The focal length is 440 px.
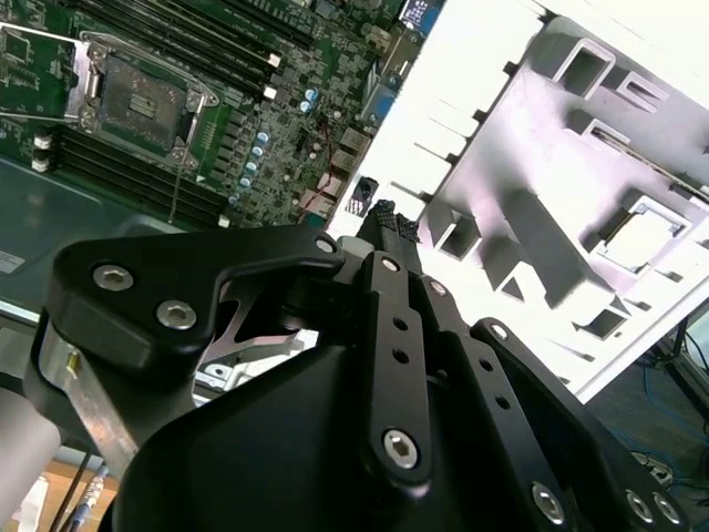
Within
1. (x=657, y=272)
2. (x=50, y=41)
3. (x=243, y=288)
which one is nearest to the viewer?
(x=243, y=288)

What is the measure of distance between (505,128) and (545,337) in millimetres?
235

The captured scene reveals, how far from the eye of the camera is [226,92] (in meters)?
0.32

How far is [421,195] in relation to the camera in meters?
0.39

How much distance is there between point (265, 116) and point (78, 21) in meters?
0.14

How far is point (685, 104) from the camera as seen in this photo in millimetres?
329

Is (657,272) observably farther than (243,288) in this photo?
Yes

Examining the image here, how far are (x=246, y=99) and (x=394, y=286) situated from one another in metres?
0.27

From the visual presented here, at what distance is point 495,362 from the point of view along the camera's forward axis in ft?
0.32

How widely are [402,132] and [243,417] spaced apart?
0.15 m

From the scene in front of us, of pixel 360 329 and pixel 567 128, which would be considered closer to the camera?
pixel 360 329

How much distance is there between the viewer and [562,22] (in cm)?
30.5

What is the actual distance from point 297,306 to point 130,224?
30.9cm

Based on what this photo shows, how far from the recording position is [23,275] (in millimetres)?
269

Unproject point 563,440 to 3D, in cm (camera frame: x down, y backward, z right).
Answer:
(3.7, -9.2, 4.4)

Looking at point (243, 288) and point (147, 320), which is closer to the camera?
point (147, 320)

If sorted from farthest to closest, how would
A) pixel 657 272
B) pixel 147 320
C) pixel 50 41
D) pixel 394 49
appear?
pixel 657 272
pixel 50 41
pixel 394 49
pixel 147 320

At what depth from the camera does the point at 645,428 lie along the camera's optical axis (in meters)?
1.73

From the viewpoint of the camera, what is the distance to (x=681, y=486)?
1920 millimetres

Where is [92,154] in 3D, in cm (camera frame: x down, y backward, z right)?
(-8.8, -35.0, -20.9)

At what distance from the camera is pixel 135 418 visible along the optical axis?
6.7cm

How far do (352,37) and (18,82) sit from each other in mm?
253

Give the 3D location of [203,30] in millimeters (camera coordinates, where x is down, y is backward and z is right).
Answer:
(-162, -302, -103)
